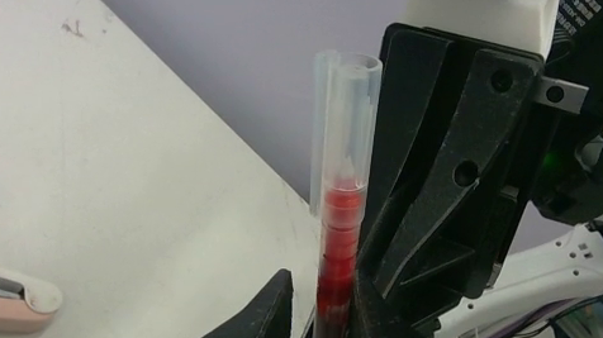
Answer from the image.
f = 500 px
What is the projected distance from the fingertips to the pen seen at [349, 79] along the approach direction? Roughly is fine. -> 7 mm forward.
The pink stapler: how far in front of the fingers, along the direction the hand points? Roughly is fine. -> I'd say 108 mm.
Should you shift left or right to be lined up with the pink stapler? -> Looks like left.
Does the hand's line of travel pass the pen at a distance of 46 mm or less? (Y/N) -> N
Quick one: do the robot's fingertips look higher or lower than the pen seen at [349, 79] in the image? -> The robot's fingertips are lower in the image.
